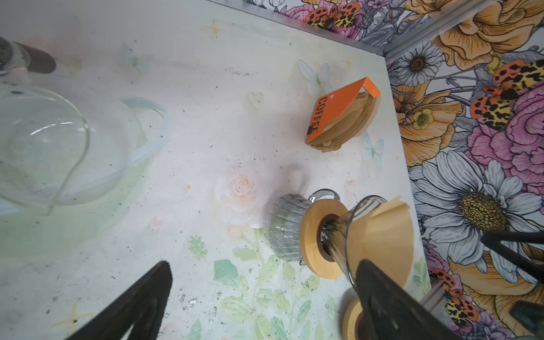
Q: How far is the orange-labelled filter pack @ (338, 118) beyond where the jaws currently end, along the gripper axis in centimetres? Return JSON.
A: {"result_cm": 29.8}
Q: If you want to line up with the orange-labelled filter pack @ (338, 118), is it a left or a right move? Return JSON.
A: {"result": "right"}
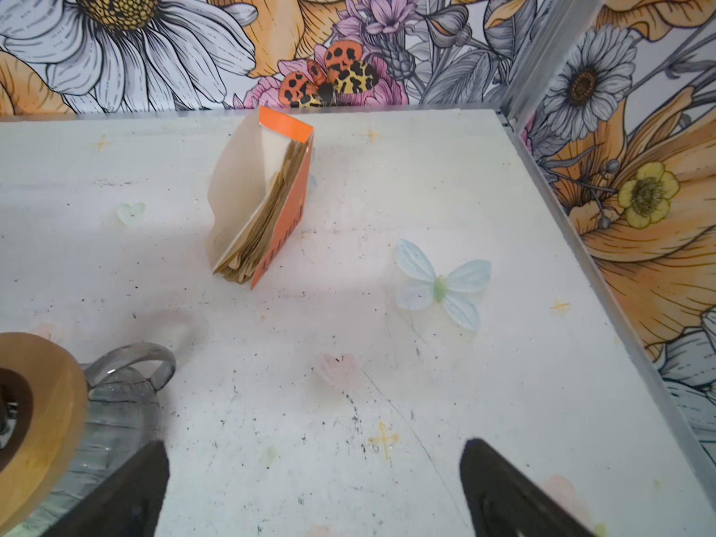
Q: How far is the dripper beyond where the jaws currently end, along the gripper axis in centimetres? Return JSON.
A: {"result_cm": 5.6}
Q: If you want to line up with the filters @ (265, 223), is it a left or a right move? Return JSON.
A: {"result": "left"}
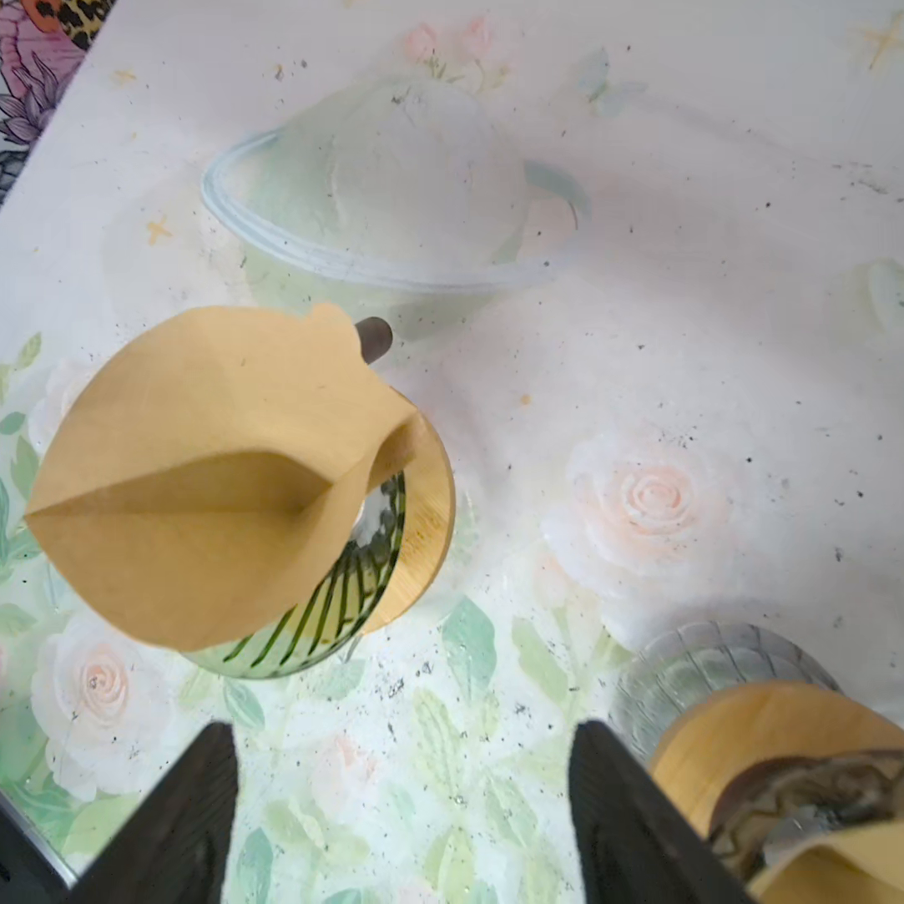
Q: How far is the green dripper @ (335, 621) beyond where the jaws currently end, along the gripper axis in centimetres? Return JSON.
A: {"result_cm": 5.3}
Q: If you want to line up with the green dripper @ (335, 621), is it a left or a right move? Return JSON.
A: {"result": "left"}
